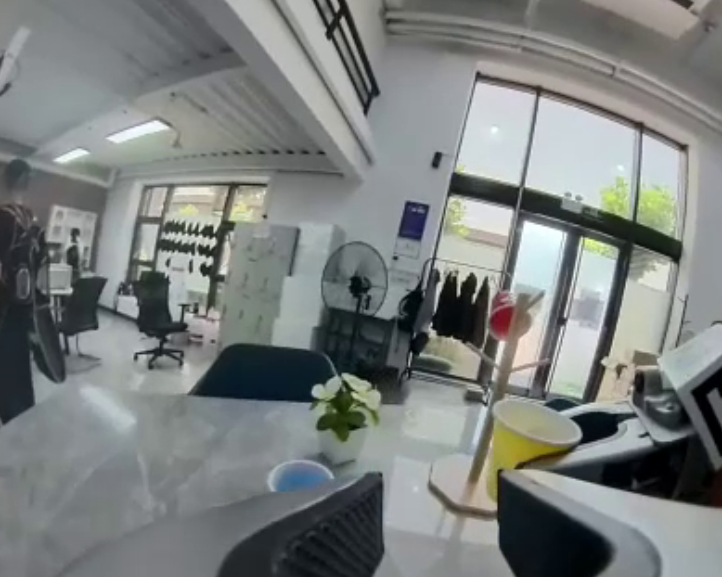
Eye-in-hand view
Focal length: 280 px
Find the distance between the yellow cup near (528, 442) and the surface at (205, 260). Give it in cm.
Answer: 536.3 cm
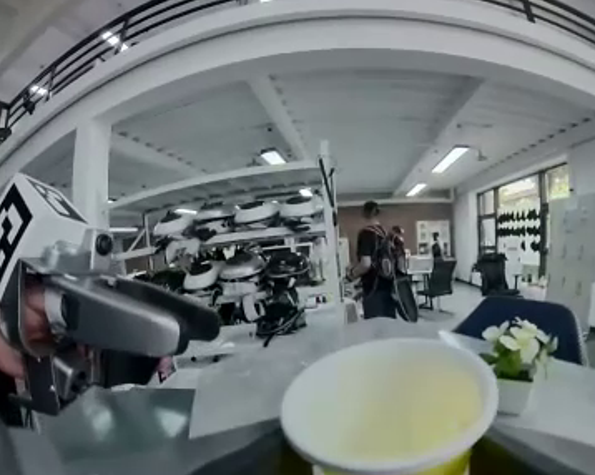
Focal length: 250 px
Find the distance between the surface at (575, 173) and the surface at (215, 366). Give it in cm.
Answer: 440.0 cm
